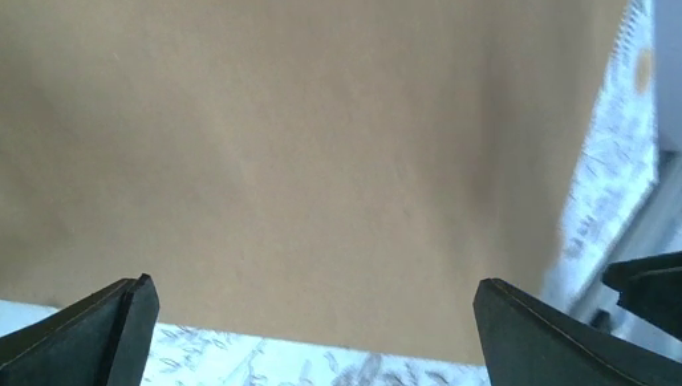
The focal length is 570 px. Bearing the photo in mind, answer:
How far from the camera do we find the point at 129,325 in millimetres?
128

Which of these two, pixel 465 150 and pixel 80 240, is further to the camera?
pixel 465 150

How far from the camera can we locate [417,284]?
29.3 centimetres

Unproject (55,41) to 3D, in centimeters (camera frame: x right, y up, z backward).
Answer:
(-7.7, 4.1, -15.2)

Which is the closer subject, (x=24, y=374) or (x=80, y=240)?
(x=24, y=374)

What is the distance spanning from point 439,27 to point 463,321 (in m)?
0.17

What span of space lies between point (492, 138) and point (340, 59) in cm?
12.8

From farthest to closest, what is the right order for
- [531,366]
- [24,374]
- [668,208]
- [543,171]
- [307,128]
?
1. [668,208]
2. [543,171]
3. [307,128]
4. [531,366]
5. [24,374]

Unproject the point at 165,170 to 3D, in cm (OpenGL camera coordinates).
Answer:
(-5.7, 0.7, -18.2)

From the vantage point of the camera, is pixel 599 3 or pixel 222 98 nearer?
pixel 222 98

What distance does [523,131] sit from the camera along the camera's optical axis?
345 mm

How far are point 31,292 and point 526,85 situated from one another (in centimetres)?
27.9

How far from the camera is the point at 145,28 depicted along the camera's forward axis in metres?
0.17

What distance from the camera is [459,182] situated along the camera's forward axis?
304mm

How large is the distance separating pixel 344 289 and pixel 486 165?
0.388 ft

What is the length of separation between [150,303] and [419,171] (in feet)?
0.53

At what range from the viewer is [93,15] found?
0.518 feet

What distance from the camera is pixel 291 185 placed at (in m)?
0.22

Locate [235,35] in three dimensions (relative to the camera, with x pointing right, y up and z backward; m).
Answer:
(-0.035, 0.053, -0.192)

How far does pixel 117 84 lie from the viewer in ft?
0.55

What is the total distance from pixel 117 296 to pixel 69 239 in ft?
0.17

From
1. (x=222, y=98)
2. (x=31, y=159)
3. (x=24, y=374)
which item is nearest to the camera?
(x=24, y=374)

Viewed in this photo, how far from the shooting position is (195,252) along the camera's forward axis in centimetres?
19.5
